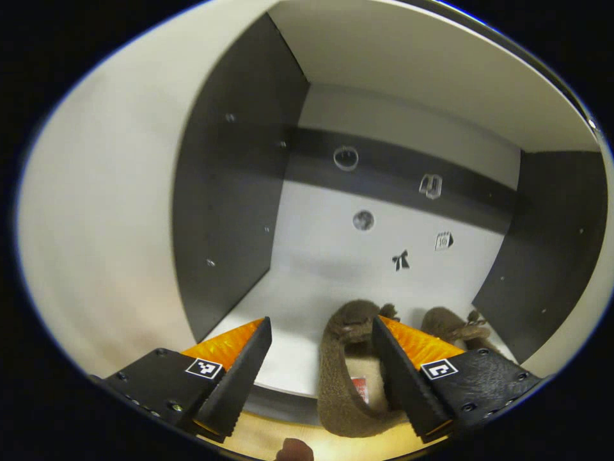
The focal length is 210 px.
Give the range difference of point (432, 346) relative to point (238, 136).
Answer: -0.078 m
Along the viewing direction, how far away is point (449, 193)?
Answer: 0.291 m
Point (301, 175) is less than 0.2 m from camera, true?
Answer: Nope
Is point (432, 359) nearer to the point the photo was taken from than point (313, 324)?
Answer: Yep
